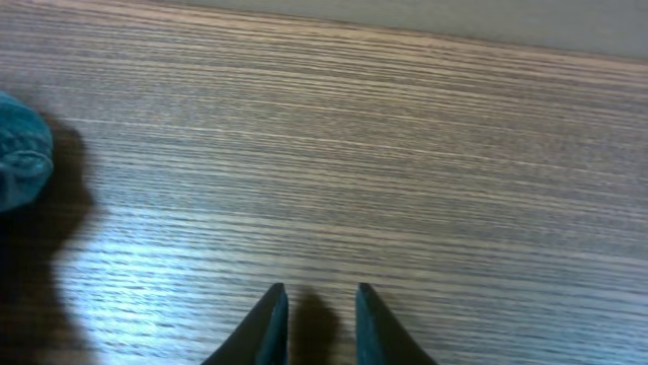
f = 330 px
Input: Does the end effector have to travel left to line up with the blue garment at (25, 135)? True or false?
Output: true
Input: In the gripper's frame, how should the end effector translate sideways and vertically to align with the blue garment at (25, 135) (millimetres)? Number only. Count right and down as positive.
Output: -101, -38
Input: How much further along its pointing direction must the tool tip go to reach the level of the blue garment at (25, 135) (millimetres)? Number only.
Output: 36
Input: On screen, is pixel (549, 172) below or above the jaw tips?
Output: above
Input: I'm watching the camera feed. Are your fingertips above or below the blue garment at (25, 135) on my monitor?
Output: below
